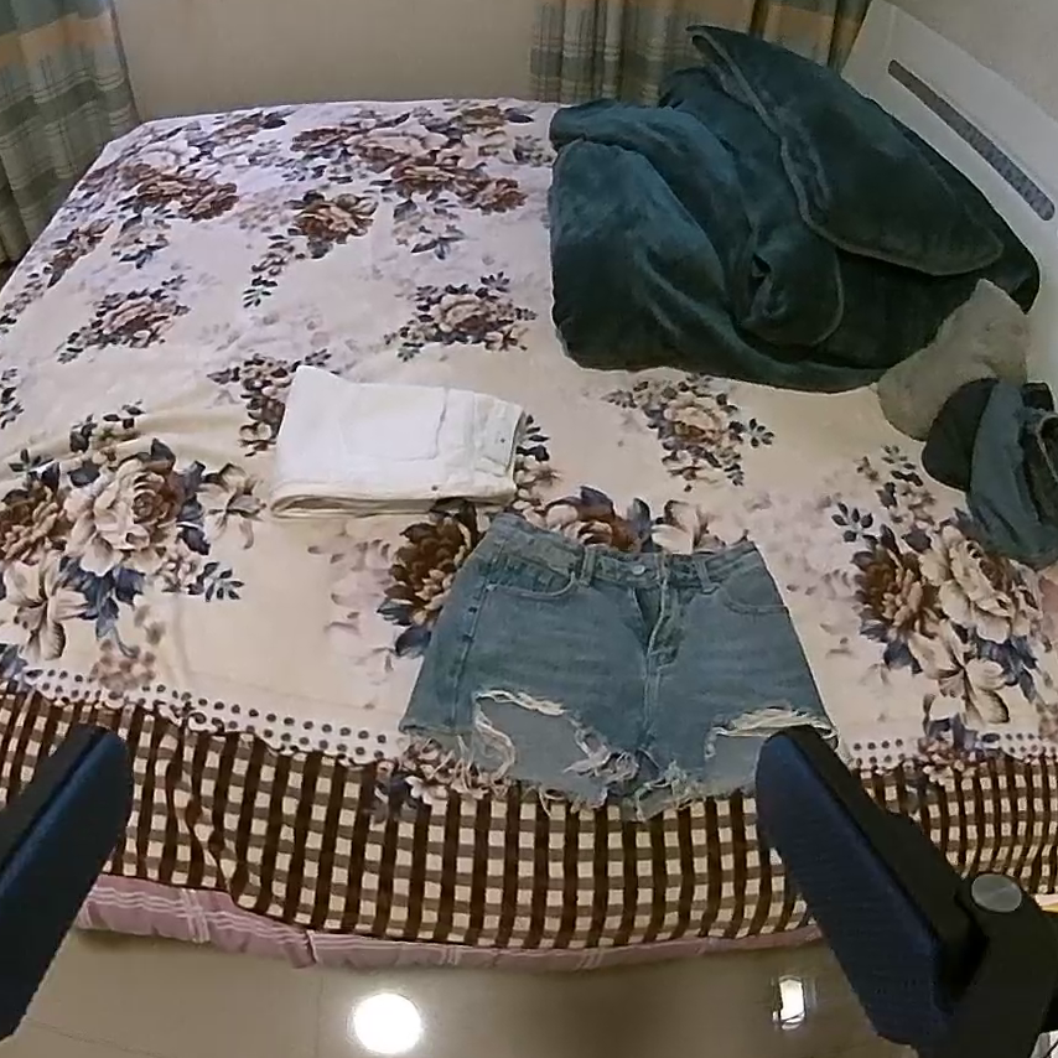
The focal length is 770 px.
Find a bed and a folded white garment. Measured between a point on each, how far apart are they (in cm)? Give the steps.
Bed: pixel (187, 435), depth ≈ 82.0 cm
Folded white garment: pixel (392, 454), depth ≈ 77.9 cm
Offset in the image plane ≈ 23.3 cm
Depth offset = 82.0 - 77.9 = 4.1 cm
Distance = √(offset in the image plane² + depth offset²) = √(23.3² + 4.1²) = 23.7 cm
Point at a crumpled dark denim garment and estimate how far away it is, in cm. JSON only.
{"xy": [1017, 466], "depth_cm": 71.6}
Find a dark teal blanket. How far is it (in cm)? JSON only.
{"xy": [757, 249], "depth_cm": 82.4}
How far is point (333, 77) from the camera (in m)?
1.552
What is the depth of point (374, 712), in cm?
61.8
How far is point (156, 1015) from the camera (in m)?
0.742
